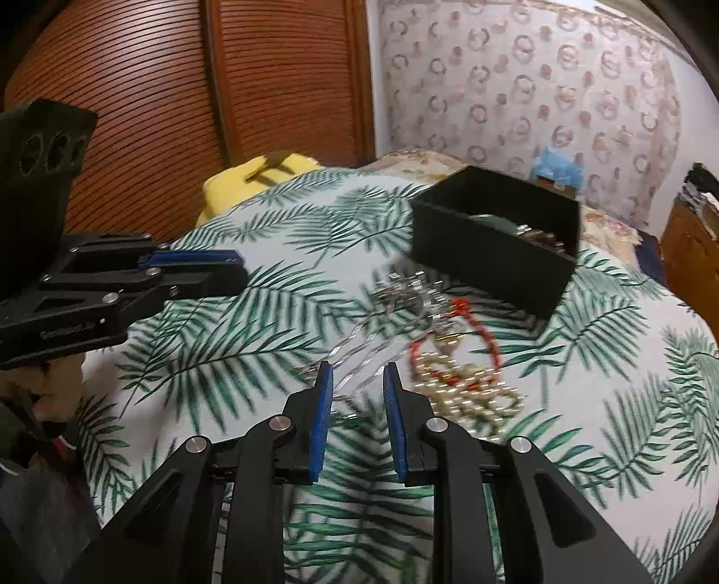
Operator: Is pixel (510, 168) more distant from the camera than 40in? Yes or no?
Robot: yes
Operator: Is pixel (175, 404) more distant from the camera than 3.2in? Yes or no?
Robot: yes
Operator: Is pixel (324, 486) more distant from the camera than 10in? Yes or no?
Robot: no
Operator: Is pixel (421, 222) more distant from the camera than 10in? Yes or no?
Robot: no
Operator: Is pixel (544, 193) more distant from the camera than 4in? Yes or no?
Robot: yes
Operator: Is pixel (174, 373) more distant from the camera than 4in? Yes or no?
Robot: yes
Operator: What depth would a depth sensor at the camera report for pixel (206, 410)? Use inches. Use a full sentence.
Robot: The estimated depth of pixel (206, 410) from the camera is 5.7in.
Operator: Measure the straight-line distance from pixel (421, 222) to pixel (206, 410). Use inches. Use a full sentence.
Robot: Pixel (206, 410) lies at a distance from pixel (421, 222) of about 7.8in.
